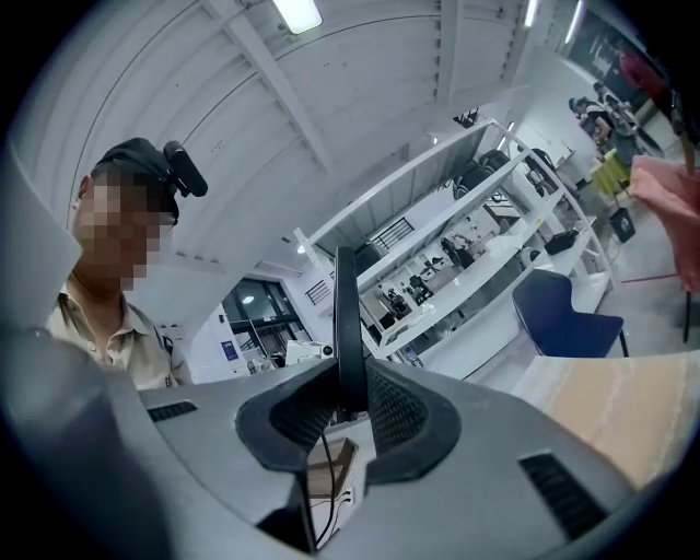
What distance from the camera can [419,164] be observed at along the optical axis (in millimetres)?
1006

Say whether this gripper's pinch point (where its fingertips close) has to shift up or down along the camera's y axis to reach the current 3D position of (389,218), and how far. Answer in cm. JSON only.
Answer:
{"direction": "up", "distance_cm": 66.4}

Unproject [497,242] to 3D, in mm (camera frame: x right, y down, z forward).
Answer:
(968, -245, 878)

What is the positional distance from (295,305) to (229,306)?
3057 millimetres

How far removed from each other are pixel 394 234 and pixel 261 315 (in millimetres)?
6097

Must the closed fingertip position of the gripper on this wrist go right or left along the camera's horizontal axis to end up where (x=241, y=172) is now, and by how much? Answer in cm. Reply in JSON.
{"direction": "left", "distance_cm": 107.5}

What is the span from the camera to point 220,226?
1.59 meters

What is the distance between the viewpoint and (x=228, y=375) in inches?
106.72

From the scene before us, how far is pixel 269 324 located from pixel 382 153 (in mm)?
5622

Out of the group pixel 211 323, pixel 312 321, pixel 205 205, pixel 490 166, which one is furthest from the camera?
pixel 312 321

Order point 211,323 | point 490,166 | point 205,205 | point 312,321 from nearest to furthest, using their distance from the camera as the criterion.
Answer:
point 490,166, point 205,205, point 211,323, point 312,321

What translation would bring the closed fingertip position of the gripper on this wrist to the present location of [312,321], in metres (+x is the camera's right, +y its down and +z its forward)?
(-1.689, 1.740, 6.668)

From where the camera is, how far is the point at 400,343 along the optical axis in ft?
2.89

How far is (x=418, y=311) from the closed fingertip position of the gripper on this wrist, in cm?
125.9

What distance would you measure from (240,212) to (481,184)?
2.32 meters

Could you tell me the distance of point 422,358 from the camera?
1.26 meters

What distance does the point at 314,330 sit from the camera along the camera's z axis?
21.812 ft

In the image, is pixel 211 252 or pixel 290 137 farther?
pixel 211 252

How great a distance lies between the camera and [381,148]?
1.78 meters

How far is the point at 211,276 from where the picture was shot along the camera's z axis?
1.84m

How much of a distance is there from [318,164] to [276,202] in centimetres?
70.7

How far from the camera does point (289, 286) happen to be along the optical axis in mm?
7243

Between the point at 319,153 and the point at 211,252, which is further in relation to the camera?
the point at 211,252

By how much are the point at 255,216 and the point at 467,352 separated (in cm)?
252.4

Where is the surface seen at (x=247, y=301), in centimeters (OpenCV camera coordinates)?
(-352.4, 75.8, 499.6)

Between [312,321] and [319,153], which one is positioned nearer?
[319,153]

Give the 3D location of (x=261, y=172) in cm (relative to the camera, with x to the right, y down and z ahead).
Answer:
(-93.5, -110.7, 140.8)
